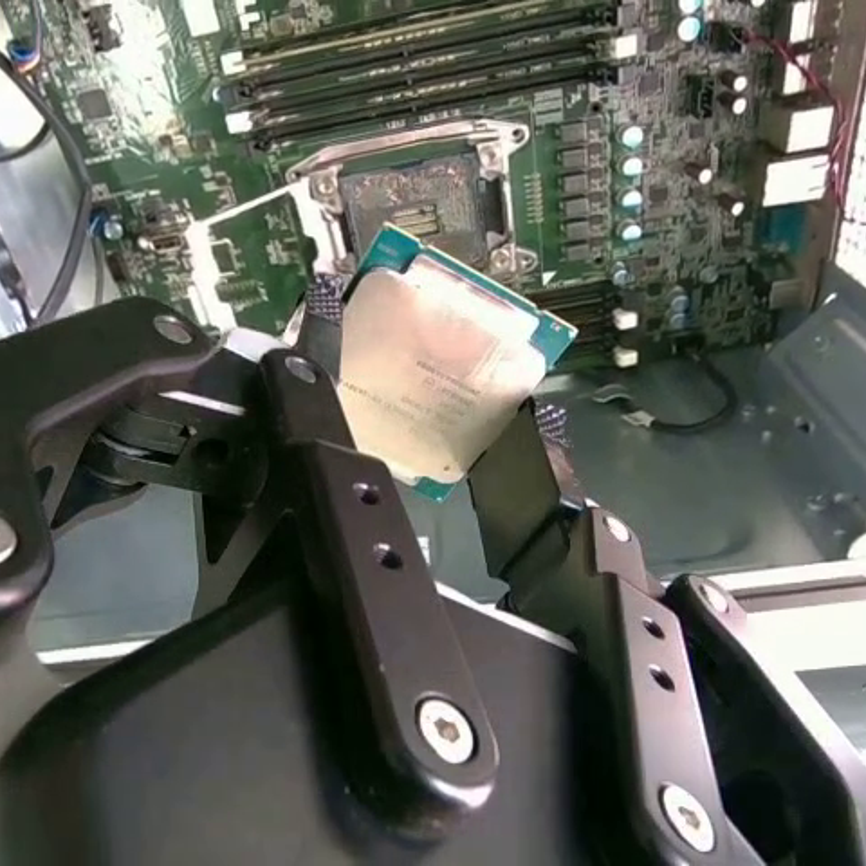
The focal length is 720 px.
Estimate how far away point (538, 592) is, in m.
0.12
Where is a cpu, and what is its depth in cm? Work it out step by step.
Position in the image: (444, 370)
Edges: (343, 319), (511, 417)
Apparent size = √((511 − 343)² + (417 − 319)²) = 194 px
Physical size ≈ 4.1 cm
Depth = focal length × physical size ÷ apparent size = 720 × 4.1 ÷ 194 = 15.2 cm
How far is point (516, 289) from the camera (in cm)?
33.3
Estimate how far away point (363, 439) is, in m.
0.16
